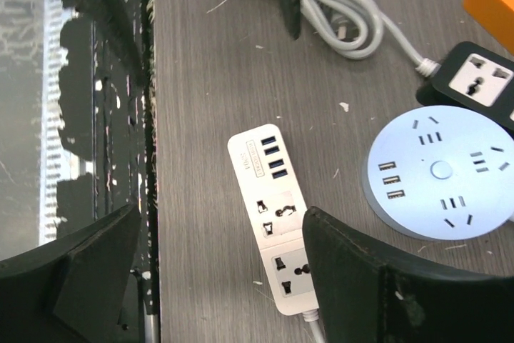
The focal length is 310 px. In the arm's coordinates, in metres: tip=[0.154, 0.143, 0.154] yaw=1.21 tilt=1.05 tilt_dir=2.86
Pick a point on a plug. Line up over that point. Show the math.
Plug: pixel (273, 199)
Spot straight below the gripper: (243, 221)
Error right in the picture ≈ 0.028 m
Error up in the picture ≈ 0.017 m
Picture right, in the arm's axes = (cos(yaw), sin(yaw)) = (cos(1.21), sin(1.21)) = (0.353, 0.936)
Picture up, in the arm's axes = (-sin(yaw), cos(yaw)) = (-0.936, 0.353)
Move = error right × picture right + error up × picture up = 0.028 × (0.353, 0.936) + 0.017 × (-0.936, 0.353) = (-0.006, 0.032) m
Goal = tip + move = (0.154, 0.143) + (-0.006, 0.032) = (0.148, 0.175) m
Distance to move = √((-0.006)² + 0.032²) = 0.033 m
Lined up before the move (within 0.02 m)? 0.033 ≥ 0.02, so no
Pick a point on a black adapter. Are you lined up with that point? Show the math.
Black adapter: pixel (479, 82)
Spot straight below the gripper: (243, 221)
Error right in the picture ≈ 0.196 m
Error up in the picture ≈ 0.108 m
Picture right, in the arm's axes = (cos(yaw), sin(yaw)) = (cos(1.21), sin(1.21)) = (0.353, 0.936)
Picture up, in the arm's axes = (-sin(yaw), cos(yaw)) = (-0.936, 0.353)
Move = error right × picture right + error up × picture up = 0.196 × (0.353, 0.936) + 0.108 × (-0.936, 0.353) = (-0.032, 0.222) m
Goal = tip + move = (0.154, 0.143) + (-0.032, 0.222) = (0.122, 0.365) m
Distance to move = √((-0.032)² + 0.222²) = 0.224 m
Lined up (within 0.02 m)? 0.224 ≥ 0.02, so no
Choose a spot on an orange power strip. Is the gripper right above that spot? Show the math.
Orange power strip: pixel (502, 16)
Spot straight below the gripper: (243, 221)
Error right in the picture ≈ 0.224 m
Error up in the picture ≈ 0.168 m
Picture right, in the arm's axes = (cos(yaw), sin(yaw)) = (cos(1.21), sin(1.21)) = (0.353, 0.936)
Picture up, in the arm's axes = (-sin(yaw), cos(yaw)) = (-0.936, 0.353)
Move = error right × picture right + error up × picture up = 0.224 × (0.353, 0.936) + 0.168 × (-0.936, 0.353) = (-0.078, 0.269) m
Goal = tip + move = (0.154, 0.143) + (-0.078, 0.269) = (0.076, 0.412) m
Distance to move = √((-0.078)² + 0.269²) = 0.280 m
Lined up (within 0.02 m)? 0.280 ≥ 0.02, so no
